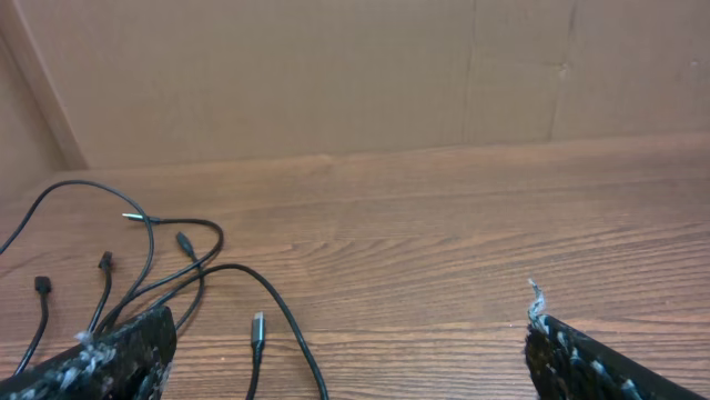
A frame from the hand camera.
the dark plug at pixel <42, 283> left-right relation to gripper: left
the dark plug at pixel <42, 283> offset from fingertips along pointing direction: 22.2 centimetres
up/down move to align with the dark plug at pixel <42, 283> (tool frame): 16.7 centimetres down
